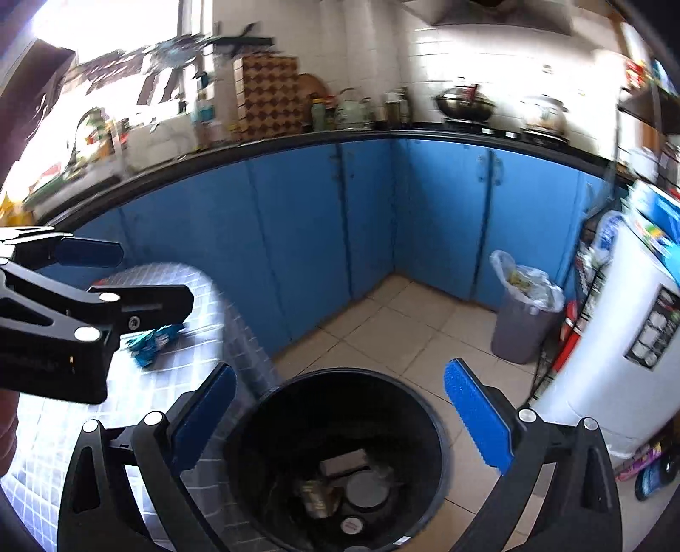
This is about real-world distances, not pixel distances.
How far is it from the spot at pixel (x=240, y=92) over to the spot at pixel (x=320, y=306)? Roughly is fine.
1003 millimeters
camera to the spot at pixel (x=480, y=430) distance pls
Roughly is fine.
73 millimeters
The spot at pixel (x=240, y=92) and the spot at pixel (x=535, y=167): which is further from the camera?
The spot at pixel (x=240, y=92)
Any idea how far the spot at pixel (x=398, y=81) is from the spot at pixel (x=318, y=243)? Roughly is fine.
1252 millimeters
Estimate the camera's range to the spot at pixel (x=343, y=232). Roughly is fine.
1023 millimeters
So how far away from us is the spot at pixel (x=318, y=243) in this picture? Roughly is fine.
951 millimeters
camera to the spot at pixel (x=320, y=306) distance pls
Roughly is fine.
1080 millimeters
